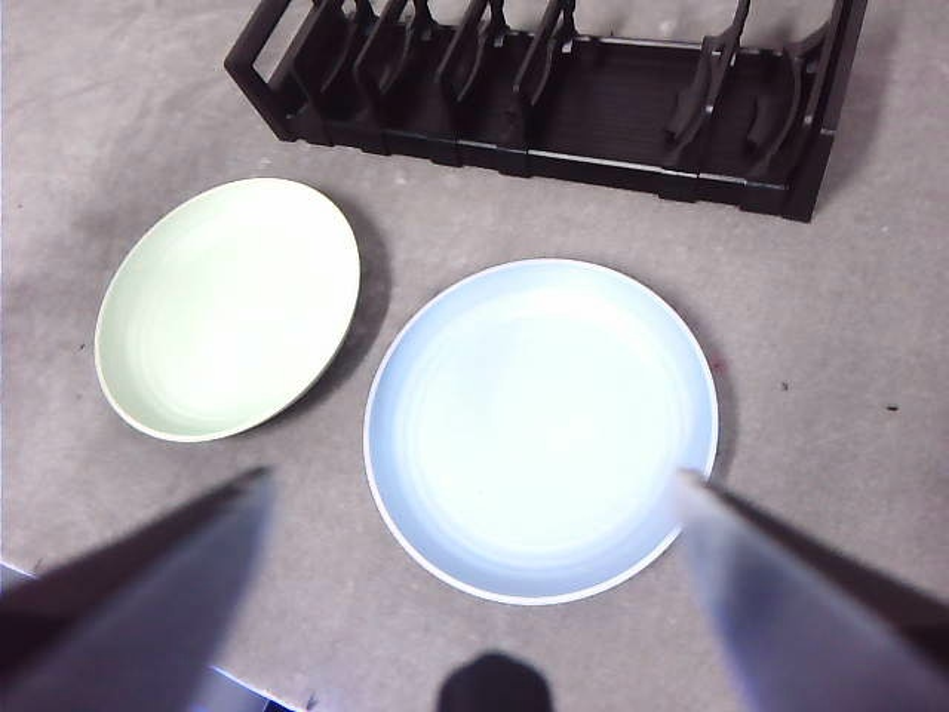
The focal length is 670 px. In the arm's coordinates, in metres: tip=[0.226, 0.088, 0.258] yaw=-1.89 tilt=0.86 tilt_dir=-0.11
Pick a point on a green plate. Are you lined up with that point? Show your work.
Green plate: at (226, 304)
Going straight down, the gripper lands at: (590, 614)
Gap right in the image: about -0.253 m
Gap up in the image: about 0.214 m
Image right, in the arm's axes = (cos(yaw), sin(yaw)) = (cos(-1.89), sin(-1.89)) = (-0.314, -0.949)
Image up, in the arm's axes = (-sin(yaw), cos(yaw)) = (0.949, -0.314)
Move = gap right * image right + gap up * image up = -0.253 * (-0.314, -0.949) + 0.214 * (0.949, -0.314) = (0.283, 0.173) m
Goal = tip + move = (0.226, 0.088) + (0.283, 0.173) = (0.509, 0.261) m
Distance to move = sqrt(0.283^2 + 0.173^2) = 0.332 m
Lined up (within 0.02 m)? 0.332 >= 0.02, so no
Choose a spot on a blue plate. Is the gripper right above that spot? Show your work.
Blue plate: at (541, 422)
Going straight down, the gripper lands at: (590, 614)
Gap right in the image: about -0.022 m
Gap up in the image: about 0.108 m
Image right, in the arm's axes = (cos(yaw), sin(yaw)) = (cos(-1.89), sin(-1.89)) = (-0.314, -0.949)
Image up, in the arm's axes = (-sin(yaw), cos(yaw)) = (0.949, -0.314)
Move = gap right * image right + gap up * image up = -0.022 * (-0.314, -0.949) + 0.108 * (0.949, -0.314) = (0.109, -0.013) m
Goal = tip + move = (0.226, 0.088) + (0.109, -0.013) = (0.335, 0.075) m
Distance to move = sqrt(0.109^2 + (-0.013)^2) = 0.110 m
Lined up (within 0.02 m)? 0.110 >= 0.02, so no
